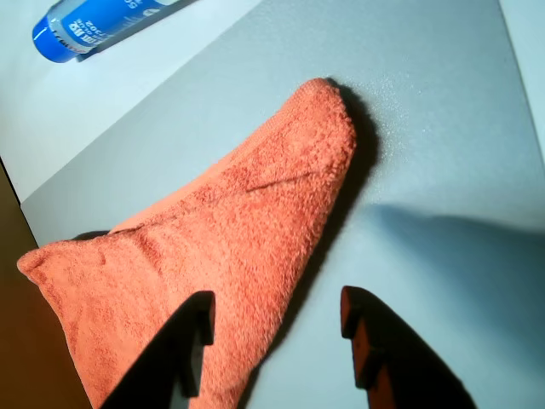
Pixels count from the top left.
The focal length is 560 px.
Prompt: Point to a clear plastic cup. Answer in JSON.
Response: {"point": null}

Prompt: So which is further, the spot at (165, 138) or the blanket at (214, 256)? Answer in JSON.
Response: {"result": "spot at (165, 138)"}

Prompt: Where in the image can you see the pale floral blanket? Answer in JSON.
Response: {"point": null}

